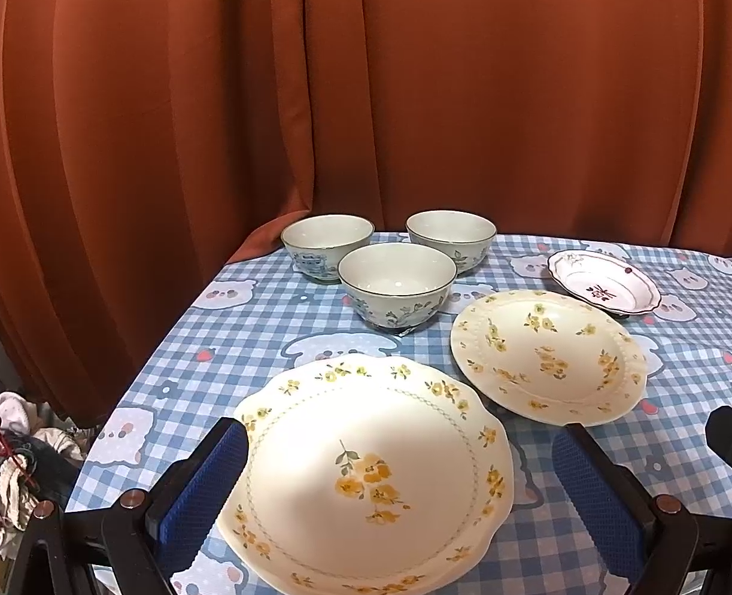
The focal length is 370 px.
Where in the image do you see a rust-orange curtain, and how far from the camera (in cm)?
(395,77), 49.0 cm

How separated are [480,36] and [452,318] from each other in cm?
43.2

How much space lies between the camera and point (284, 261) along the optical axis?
1.882 ft

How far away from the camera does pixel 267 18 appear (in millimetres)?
478

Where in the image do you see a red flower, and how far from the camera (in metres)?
(604, 290), 0.456 metres

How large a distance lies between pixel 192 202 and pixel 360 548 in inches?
22.63

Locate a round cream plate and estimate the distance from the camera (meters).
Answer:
[547, 355], 0.349 meters

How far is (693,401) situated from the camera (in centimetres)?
26.9

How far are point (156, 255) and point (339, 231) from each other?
1.232 ft

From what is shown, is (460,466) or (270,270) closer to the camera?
(460,466)

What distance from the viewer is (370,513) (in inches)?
8.78

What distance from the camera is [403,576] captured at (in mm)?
171

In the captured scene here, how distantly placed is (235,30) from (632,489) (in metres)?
0.722

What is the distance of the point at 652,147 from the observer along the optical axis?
1.566 ft

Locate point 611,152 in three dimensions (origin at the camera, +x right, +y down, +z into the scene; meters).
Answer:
(0.425, -0.264, 0.510)

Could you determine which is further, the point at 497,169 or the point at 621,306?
the point at 497,169

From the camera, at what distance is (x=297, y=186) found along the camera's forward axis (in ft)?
1.846

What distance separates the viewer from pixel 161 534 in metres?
0.059

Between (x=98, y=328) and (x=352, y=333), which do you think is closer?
(x=352, y=333)

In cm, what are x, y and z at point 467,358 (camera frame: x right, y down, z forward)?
(8.9, 5.4, 31.6)
